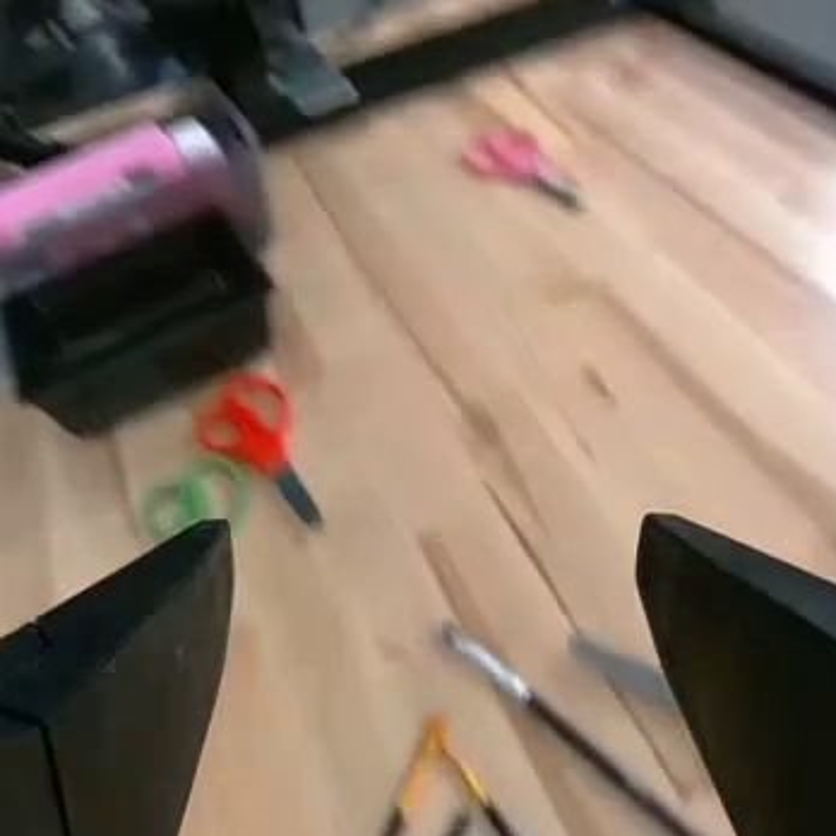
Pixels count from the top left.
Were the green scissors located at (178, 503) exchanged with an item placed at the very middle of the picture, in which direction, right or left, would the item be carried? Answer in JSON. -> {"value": "left"}
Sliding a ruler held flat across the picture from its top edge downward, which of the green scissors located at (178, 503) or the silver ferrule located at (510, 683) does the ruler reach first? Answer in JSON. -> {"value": "the green scissors"}
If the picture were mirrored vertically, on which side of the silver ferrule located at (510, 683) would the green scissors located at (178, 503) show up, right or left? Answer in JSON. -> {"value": "left"}
